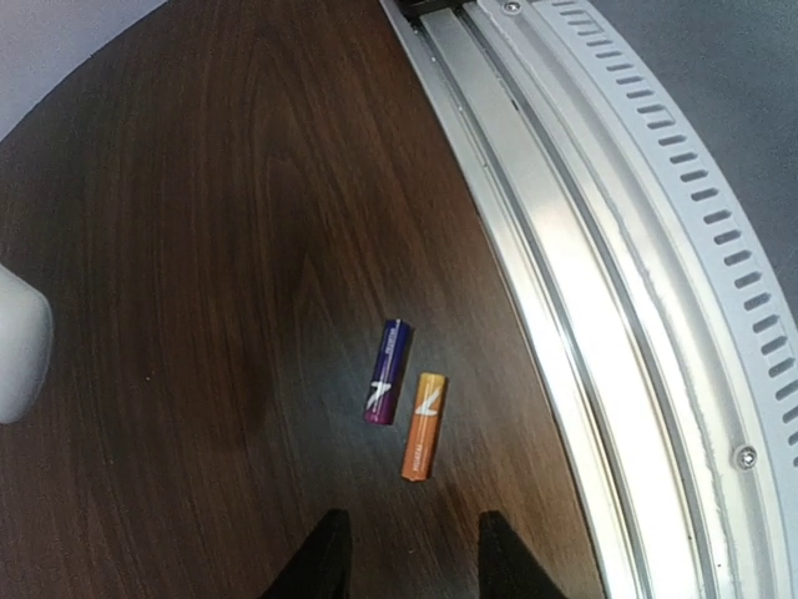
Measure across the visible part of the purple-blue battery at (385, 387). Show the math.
Actual span ≈ 4.3 cm
Edge pixels: (377, 424), (400, 320)
Span in the image = √((400 − 377)² + (424 − 320)²) = 107 px
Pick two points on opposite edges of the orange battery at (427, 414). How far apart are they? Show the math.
Actual span ≈ 4.4 cm
Edge pixels: (414, 481), (435, 374)
Span in the image = √((435 − 414)² + (481 − 374)²) = 109 px
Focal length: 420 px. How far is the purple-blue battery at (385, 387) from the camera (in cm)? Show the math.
Distance = focal length × actual span ÷ span in the image = 420 × 4.3 ÷ 107 = 16.9 cm
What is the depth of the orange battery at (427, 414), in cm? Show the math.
Distance = focal length × actual span ÷ span in the image = 420 × 4.4 ÷ 109 = 17.0 cm
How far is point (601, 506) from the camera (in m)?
0.146
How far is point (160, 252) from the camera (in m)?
0.222
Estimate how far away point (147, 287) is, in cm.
21.7
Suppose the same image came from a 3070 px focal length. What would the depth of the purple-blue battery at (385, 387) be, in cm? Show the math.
Distance = focal length × actual span ÷ span in the image = 3070 × 4.3 ÷ 107 = 123.4 cm
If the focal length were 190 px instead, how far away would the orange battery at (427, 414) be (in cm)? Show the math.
Distance = focal length × actual span ÷ span in the image = 190 × 4.4 ÷ 109 = 7.7 cm
